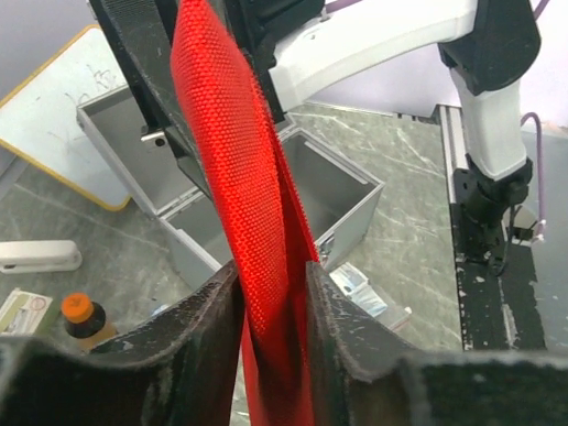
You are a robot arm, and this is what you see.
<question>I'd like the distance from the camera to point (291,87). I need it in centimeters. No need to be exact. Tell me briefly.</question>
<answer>Point (291,87) is at a depth of 35 centimetres.</answer>
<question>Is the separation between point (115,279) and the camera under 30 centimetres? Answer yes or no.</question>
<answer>No.</answer>
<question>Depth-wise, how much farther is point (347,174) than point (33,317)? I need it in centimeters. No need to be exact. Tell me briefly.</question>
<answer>Point (347,174) sits deeper in the scene than point (33,317), by 9 centimetres.</answer>
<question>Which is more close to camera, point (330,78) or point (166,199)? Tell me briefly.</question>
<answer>Of point (330,78) and point (166,199), the camera is closer to point (330,78).</answer>
